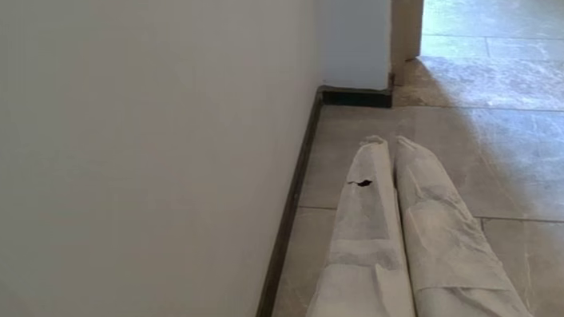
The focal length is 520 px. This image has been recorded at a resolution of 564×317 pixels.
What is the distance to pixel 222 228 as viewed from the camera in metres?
0.638

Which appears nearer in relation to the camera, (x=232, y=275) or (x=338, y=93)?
(x=232, y=275)

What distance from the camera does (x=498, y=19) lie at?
1580mm

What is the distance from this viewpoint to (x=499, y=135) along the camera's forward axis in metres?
1.145

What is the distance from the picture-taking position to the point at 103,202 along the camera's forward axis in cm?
38.2

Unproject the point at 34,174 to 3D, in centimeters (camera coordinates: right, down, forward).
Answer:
(-13.8, 1.0, 31.4)

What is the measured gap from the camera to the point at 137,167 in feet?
1.410

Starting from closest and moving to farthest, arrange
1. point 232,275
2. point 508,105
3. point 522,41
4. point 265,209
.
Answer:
point 232,275 → point 265,209 → point 508,105 → point 522,41

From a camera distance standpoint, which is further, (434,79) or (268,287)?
(434,79)

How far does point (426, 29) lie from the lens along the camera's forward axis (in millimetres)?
1563

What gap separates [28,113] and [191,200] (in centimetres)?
24.7

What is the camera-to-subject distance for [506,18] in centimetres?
157.5

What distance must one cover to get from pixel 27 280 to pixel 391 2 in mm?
1022

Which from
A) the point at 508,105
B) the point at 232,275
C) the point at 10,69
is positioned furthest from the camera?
the point at 508,105

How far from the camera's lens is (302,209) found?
1038 mm

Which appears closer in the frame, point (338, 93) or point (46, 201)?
point (46, 201)

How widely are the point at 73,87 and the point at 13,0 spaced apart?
0.065 metres

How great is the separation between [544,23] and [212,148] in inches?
53.21

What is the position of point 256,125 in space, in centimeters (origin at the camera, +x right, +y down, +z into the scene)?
(-3.4, -4.6, 76.0)

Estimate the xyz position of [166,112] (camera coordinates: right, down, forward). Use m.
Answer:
(-0.099, -0.040, 0.478)

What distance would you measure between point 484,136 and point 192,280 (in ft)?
2.734

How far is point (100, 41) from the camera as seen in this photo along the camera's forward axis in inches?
14.64

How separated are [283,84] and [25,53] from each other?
63.3cm
